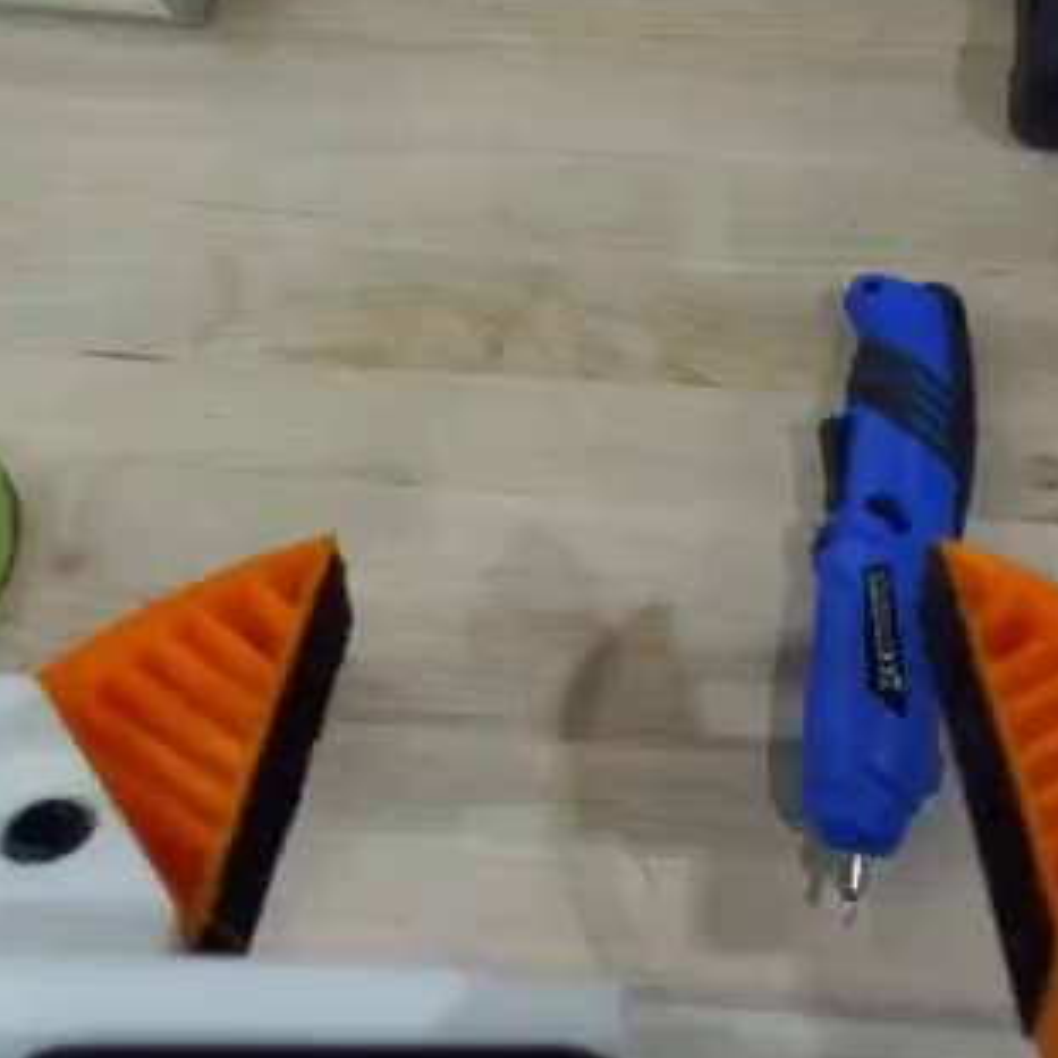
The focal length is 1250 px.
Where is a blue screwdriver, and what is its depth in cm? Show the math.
Pixel: (899, 443)
Opposite edges: (873, 860), (907, 283)
Span in pixels = √((907 - 873)² + (860 - 283)²) = 578 px
Physical span ≈ 20.1 cm
Depth = focal length × physical span / span in pixels = 1250 × 20.1 / 578 = 43.5 cm
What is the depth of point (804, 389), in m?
0.477
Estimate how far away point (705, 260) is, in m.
0.489
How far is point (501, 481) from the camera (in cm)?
47.8
